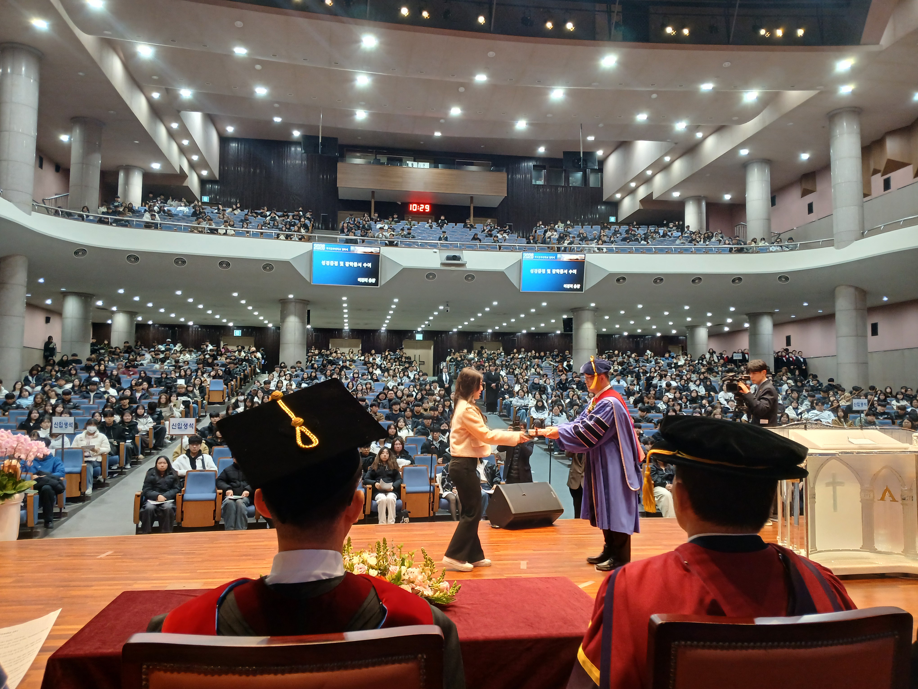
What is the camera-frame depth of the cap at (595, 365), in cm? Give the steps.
Edge pixels: (581, 365), (610, 369)
Actual span across the view ≈ 25.2 cm
Span in the image = sqrt((610 - 581)^2 + (369 - 365)^2) = 29 px
Focal length ≈ 690 px
Depth = focal length * actual span / span in the image = 690 * 25.2 / 29 = 599.6 cm
